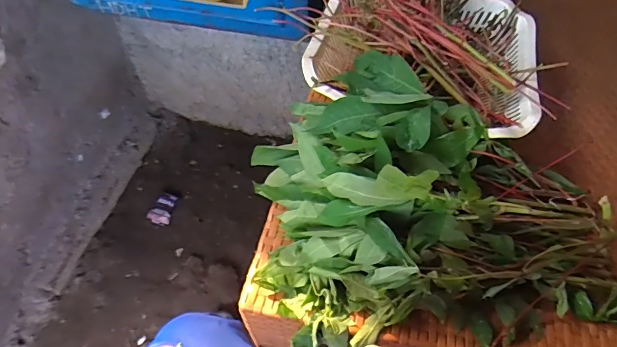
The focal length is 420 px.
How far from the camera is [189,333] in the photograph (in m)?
0.54

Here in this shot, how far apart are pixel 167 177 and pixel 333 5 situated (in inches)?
37.26

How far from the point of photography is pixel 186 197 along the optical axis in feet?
4.27

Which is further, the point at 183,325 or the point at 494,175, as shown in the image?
the point at 183,325

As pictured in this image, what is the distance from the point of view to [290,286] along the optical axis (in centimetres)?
41.8

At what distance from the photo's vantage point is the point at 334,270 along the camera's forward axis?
1.325 ft

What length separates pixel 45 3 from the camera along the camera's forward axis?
964 mm

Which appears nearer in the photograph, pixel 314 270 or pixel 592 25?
pixel 314 270

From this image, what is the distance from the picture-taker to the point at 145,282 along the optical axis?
1165 mm

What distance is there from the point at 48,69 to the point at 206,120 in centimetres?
51.2

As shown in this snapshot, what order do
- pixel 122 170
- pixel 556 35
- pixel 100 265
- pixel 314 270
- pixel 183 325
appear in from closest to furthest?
1. pixel 314 270
2. pixel 183 325
3. pixel 556 35
4. pixel 100 265
5. pixel 122 170

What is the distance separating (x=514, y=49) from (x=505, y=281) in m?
0.34

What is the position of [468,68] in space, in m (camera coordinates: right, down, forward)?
(0.200, -0.130, 0.505)

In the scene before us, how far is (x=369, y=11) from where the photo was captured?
1.730 ft

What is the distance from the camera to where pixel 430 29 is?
0.52 meters

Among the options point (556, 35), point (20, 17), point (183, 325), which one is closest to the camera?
point (183, 325)

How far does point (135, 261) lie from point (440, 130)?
1016 mm

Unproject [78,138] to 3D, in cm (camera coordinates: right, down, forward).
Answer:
(-59.3, -9.1, 116.4)

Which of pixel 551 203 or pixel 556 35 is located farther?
pixel 556 35

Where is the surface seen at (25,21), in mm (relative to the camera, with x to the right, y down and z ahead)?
(-578, -313, 927)

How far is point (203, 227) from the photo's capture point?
4.228ft

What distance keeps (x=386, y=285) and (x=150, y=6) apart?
0.66 m

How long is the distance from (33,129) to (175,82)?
0.43 m
